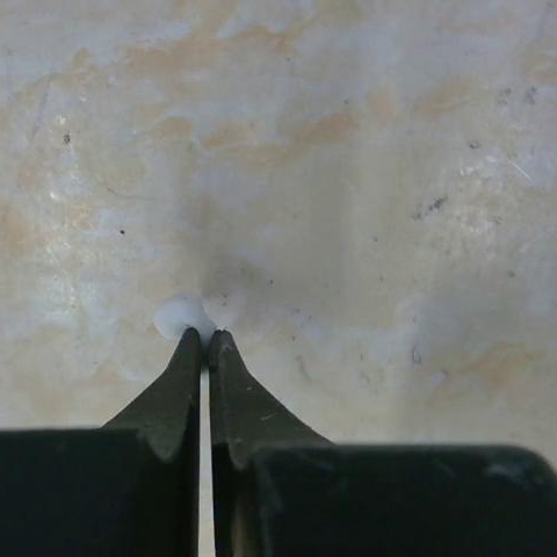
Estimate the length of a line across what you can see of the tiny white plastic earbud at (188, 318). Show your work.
True size ~ 2.3 cm
Edges: (156, 312), (216, 325)
Apparent size = sqrt((216 - 156)**2 + (325 - 312)**2) = 61 px
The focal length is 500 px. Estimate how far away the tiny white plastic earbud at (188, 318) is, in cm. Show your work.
Distance = focal length * true size / apparent size = 500 * 2.3 / 61 = 18.9 cm
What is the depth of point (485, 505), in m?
0.03
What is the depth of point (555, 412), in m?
0.17
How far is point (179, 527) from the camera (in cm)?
5.7
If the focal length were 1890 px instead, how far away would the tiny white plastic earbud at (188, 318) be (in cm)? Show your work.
Distance = focal length * true size / apparent size = 1890 * 2.3 / 61 = 71.3 cm
